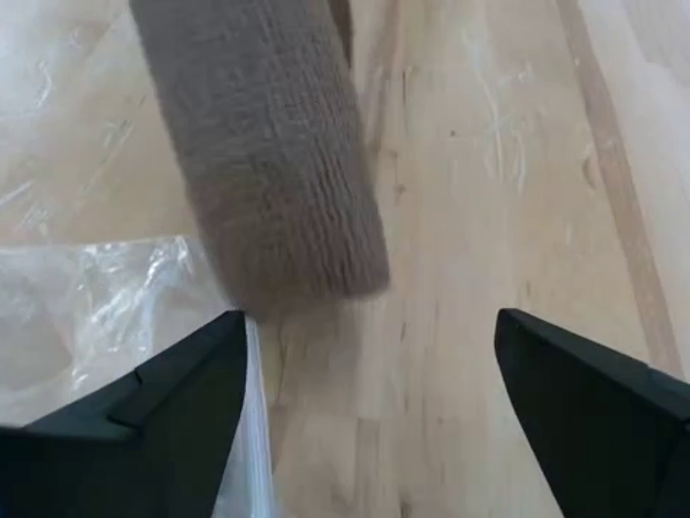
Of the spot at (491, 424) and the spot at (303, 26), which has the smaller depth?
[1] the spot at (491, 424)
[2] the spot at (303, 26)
[2] the spot at (303, 26)
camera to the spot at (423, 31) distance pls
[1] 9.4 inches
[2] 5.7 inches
[1] 9.4 inches
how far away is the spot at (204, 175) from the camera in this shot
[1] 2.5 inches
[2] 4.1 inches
[2] 4.1 inches
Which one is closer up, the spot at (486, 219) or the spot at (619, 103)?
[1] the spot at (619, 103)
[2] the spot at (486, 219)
[2] the spot at (486, 219)
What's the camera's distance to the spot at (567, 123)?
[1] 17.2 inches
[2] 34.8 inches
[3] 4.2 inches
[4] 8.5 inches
[4] 8.5 inches
